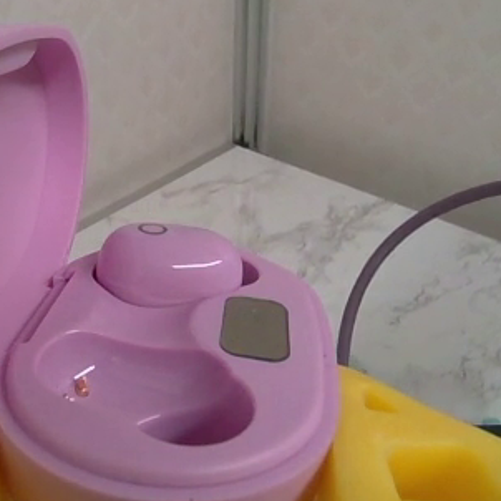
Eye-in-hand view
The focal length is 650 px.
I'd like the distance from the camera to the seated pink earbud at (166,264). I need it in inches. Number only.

3.5

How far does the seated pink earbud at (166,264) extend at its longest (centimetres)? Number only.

2.1

